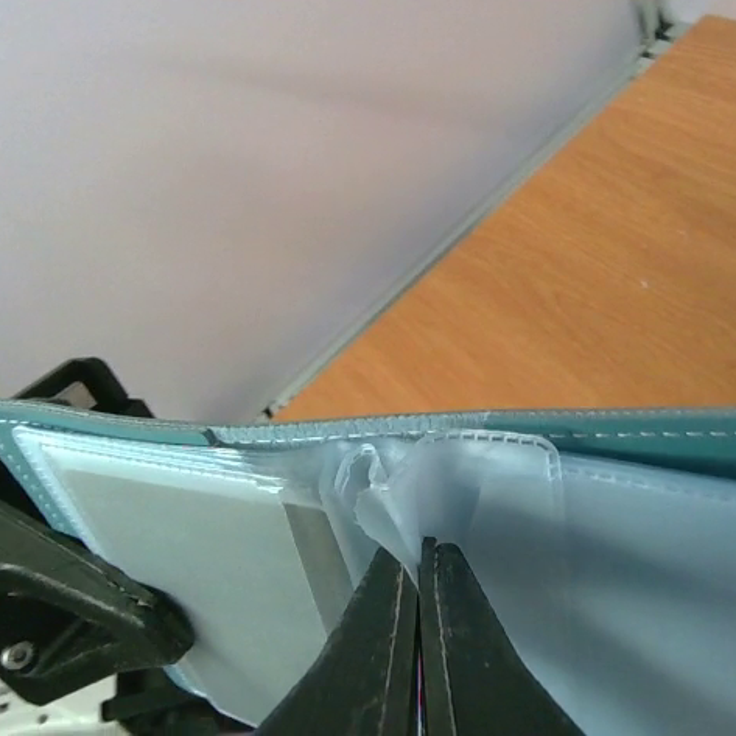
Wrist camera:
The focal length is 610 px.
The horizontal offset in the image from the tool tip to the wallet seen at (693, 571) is 3.9 cm to the right.
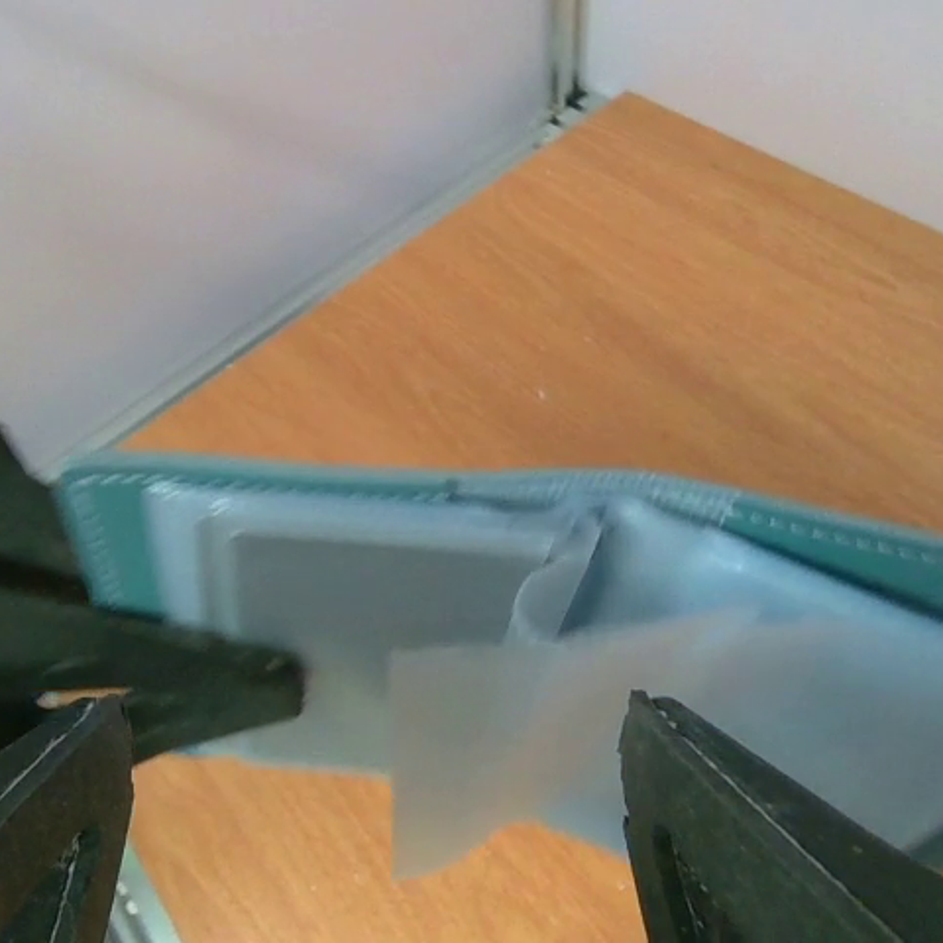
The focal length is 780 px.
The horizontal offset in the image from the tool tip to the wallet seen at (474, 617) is 1.5 cm to the right.
